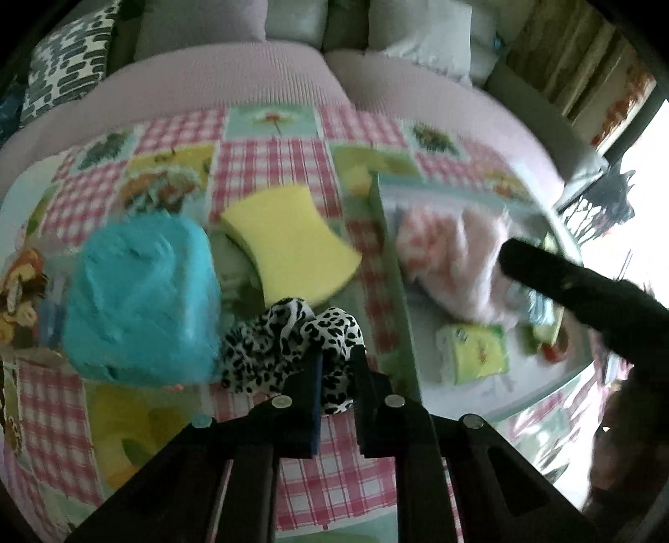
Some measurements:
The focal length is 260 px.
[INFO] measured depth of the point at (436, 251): 0.18m
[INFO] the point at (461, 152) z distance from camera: 0.34m
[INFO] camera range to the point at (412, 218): 0.21m
